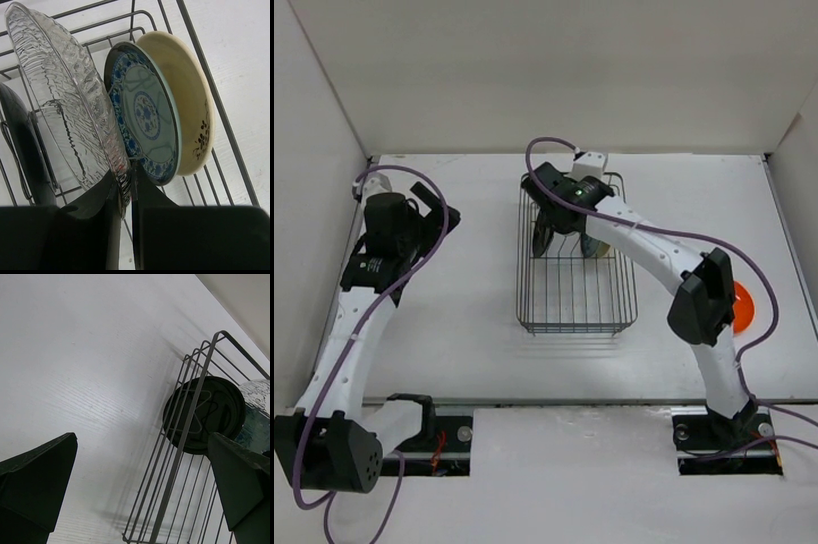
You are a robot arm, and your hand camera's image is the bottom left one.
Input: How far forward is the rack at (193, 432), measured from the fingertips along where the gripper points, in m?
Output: ~0.133 meters.
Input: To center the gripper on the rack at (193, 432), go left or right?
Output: Right.
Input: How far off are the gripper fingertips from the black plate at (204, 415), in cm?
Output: ~26.0 centimeters.
